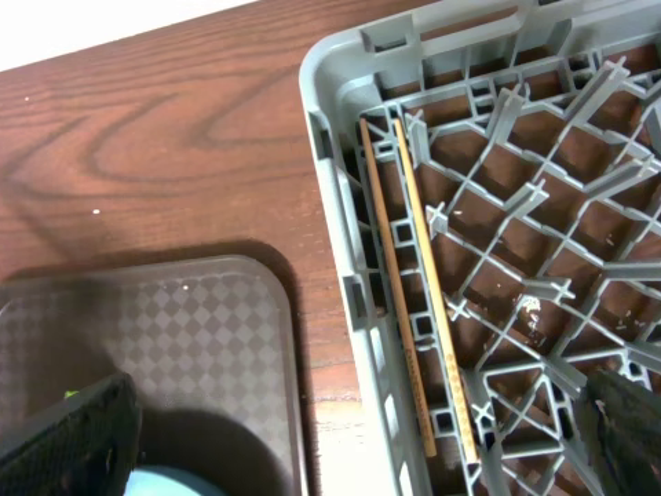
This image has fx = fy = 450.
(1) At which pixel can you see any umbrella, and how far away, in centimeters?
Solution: no umbrella in this image
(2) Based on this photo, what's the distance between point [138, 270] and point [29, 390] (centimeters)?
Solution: 14.9 cm
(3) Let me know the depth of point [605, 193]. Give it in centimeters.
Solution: 27.7 cm
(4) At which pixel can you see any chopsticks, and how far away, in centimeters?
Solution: [434, 287], 30.1 cm
